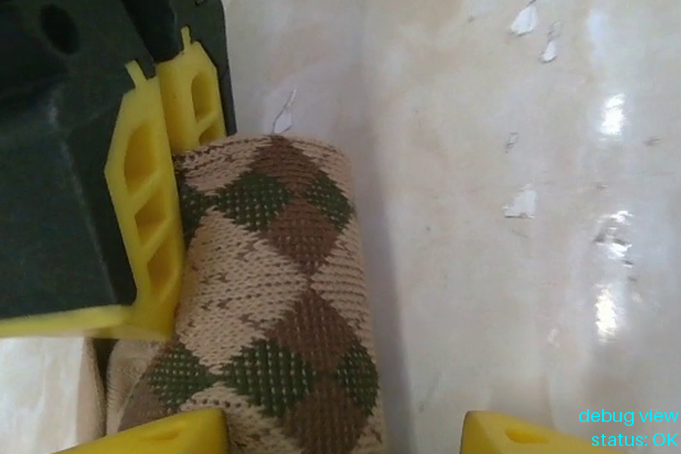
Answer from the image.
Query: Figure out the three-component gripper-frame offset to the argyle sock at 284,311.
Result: left: 1.1 cm / up: 2.0 cm / forward: 1.1 cm
